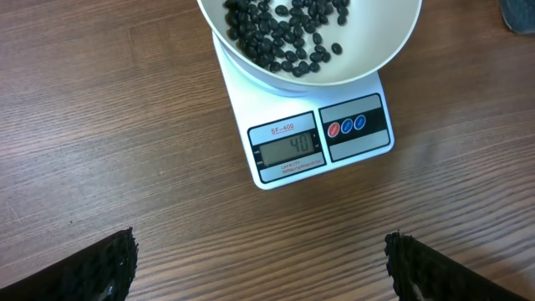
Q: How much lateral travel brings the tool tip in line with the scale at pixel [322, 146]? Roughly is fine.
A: 5 centimetres to the right
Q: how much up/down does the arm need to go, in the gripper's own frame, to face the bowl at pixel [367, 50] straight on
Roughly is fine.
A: 5 centimetres up
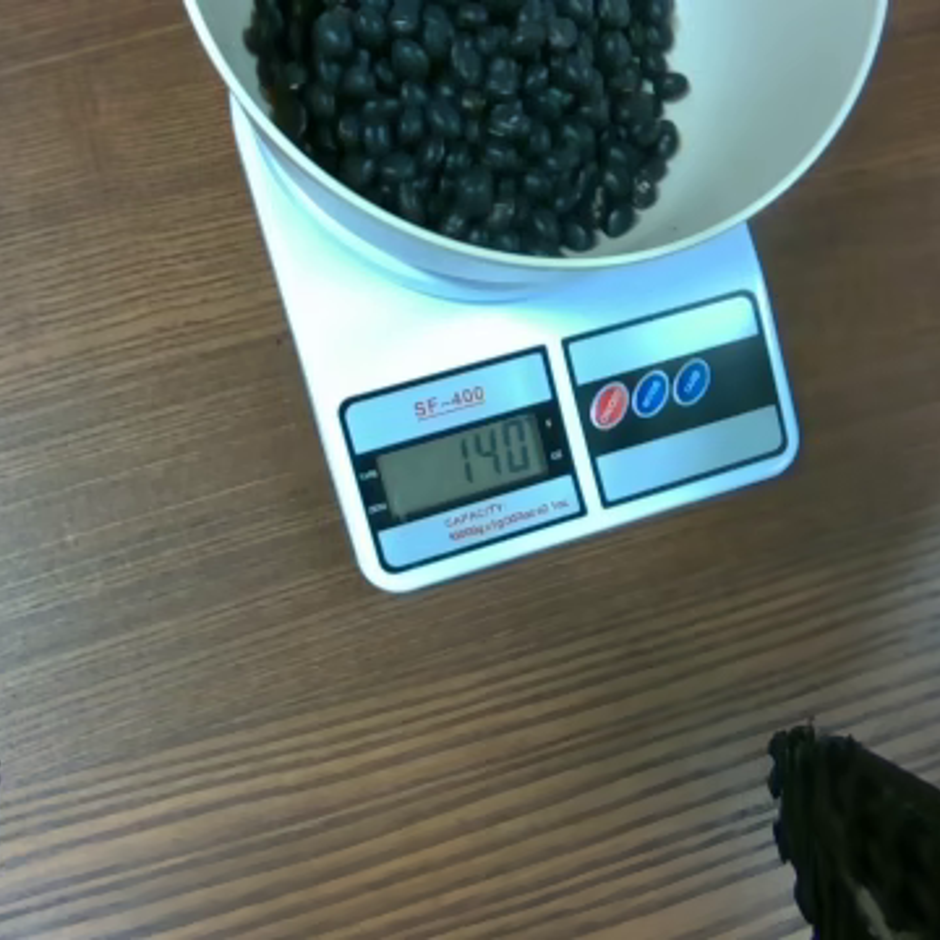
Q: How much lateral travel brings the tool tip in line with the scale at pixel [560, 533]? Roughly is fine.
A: 5 centimetres to the right
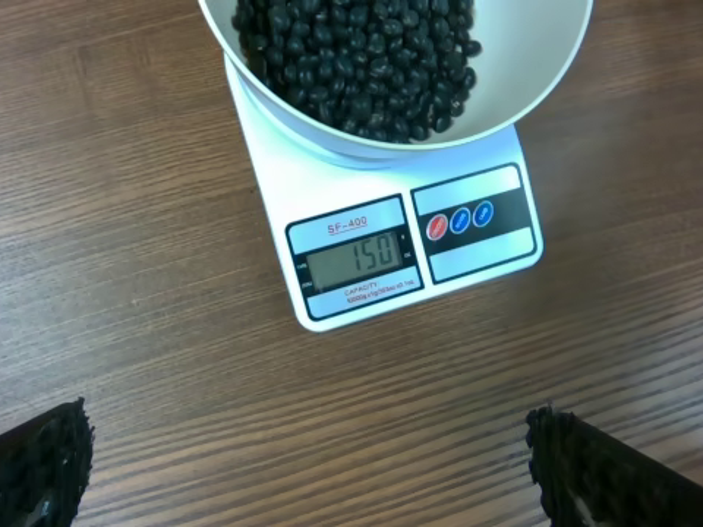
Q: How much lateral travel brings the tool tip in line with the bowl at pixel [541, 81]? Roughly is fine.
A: 9 centimetres to the right
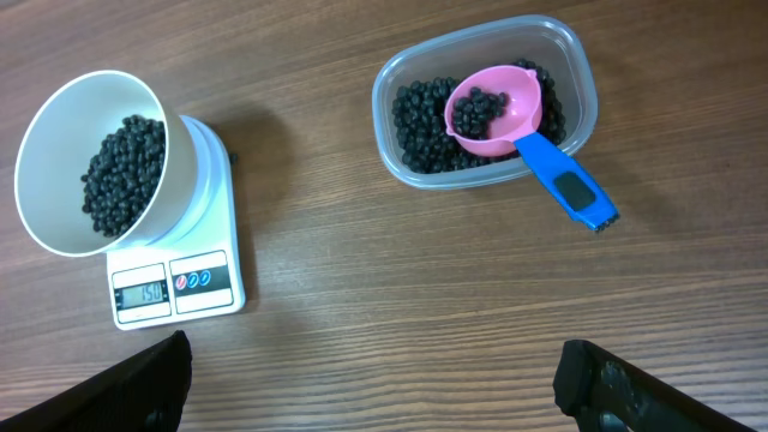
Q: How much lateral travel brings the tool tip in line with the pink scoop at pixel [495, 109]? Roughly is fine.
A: 10 centimetres to the right
